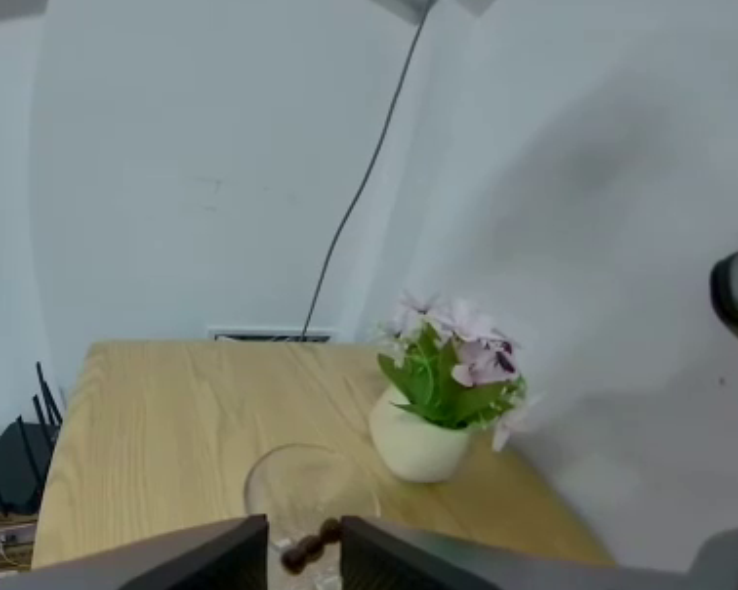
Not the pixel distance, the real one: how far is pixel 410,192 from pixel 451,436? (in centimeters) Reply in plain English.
Close to 50 centimeters.
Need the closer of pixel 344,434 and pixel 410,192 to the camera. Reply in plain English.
pixel 344,434
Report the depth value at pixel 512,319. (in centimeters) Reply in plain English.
50 centimeters.
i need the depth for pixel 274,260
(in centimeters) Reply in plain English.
It's about 58 centimeters away.
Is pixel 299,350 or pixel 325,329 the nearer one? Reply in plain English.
The nearer one is pixel 299,350.
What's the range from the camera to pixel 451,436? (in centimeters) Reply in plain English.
It's about 29 centimeters away.
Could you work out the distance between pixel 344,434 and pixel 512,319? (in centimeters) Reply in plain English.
About 35 centimeters, straight-line.
